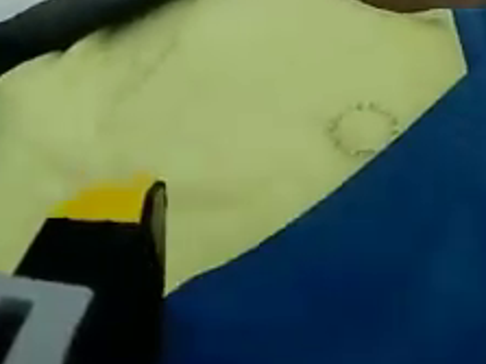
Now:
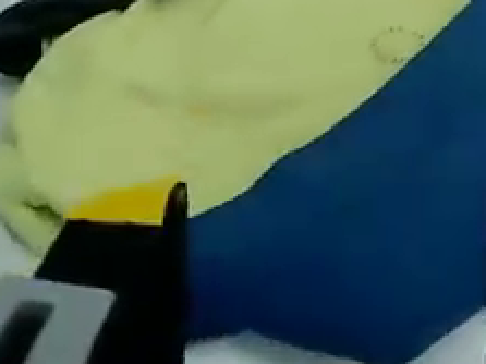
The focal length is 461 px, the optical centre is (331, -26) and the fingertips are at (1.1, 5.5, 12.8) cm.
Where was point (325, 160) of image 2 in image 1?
[273, 273]
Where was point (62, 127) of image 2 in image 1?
out of view
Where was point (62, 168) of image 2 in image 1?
out of view
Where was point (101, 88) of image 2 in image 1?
[28, 146]
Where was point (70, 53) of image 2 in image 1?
[0, 101]
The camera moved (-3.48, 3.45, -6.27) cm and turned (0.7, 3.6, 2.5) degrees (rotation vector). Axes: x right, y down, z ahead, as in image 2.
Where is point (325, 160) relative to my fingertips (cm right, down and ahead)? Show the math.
Match in image 1: (273, 273)
Lens distortion: too large to triangulate
Depth ~ 20.2 cm
Right of the camera ~ -0.3 cm
Down from the camera ~ 8.6 cm
From the fingertips = (right, down, depth) - fingertips = (-0.3, 8.6, 20.2) - (1.1, 5.5, 12.8) = (-1.4, 3.1, 7.4) cm
Between the fingers? no
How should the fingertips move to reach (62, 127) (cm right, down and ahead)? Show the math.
Match in image 1: out of view, so can't triangulate
Depth ~ 21.6 cm
Right of the camera ~ -15.1 cm
Down from the camera ~ 8.5 cm
From the fingertips = (right, down, depth) - fingertips = (-15.1, 8.5, 21.6) - (1.1, 5.5, 12.8) = (-16.2, 3.0, 8.8) cm
Between the fingers? no
